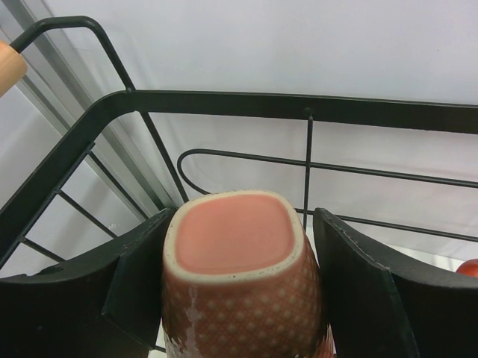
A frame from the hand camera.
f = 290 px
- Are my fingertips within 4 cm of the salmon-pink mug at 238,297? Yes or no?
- No.
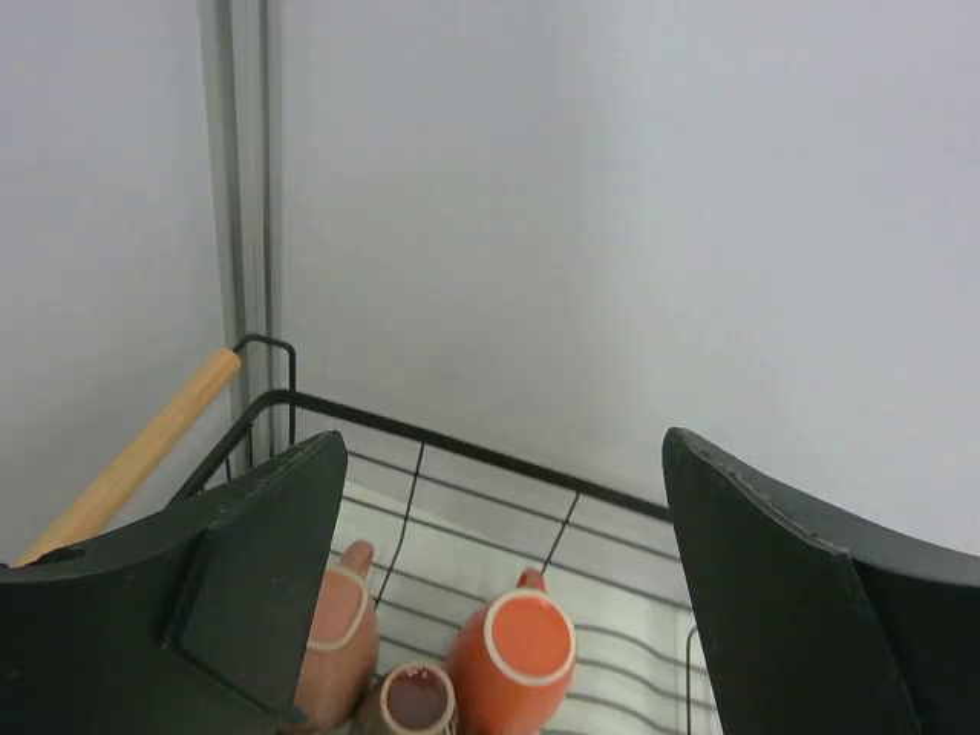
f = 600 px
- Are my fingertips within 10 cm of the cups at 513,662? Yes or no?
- No.
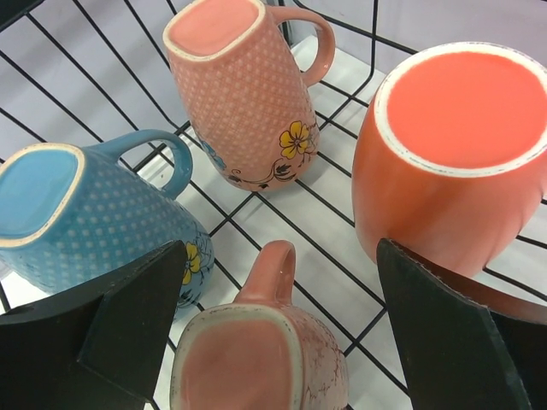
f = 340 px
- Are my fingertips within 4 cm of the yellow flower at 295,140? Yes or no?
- No.
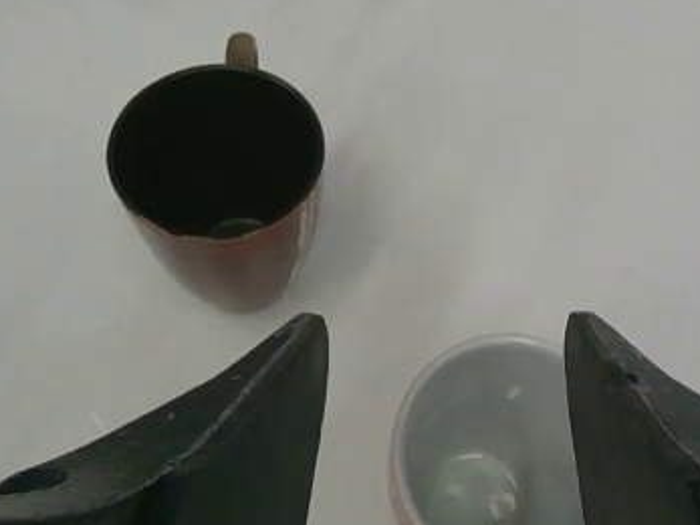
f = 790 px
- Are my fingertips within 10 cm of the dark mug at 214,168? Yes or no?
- No.
